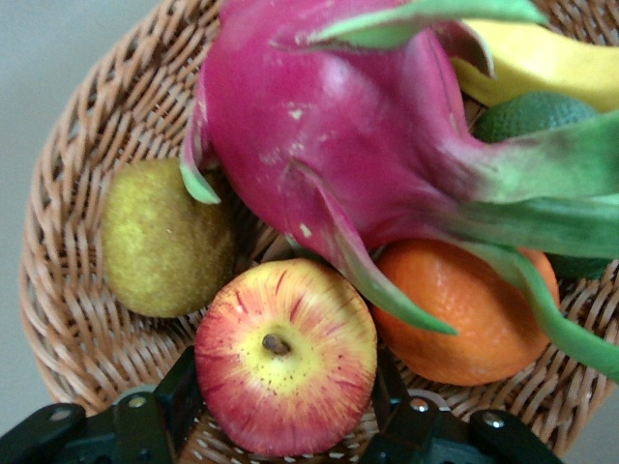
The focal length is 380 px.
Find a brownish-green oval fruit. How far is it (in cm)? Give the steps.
Pixel: (164, 246)
Opposite edges: (169, 158), (169, 317)
Size in the image = 317 - 158 = 159 px
Actual size ≈ 6.4 cm
Distance from the camera = focal length * actual size / size in the image = 380 * 6.4 / 159 = 15.3 cm
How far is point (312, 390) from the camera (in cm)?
12.4
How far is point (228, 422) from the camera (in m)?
0.125
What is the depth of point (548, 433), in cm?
14.0
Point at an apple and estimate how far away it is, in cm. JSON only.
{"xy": [286, 366], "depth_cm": 12.6}
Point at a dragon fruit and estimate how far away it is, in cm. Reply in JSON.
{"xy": [328, 145], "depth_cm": 11.2}
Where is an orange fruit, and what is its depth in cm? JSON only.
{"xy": [464, 314], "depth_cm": 13.1}
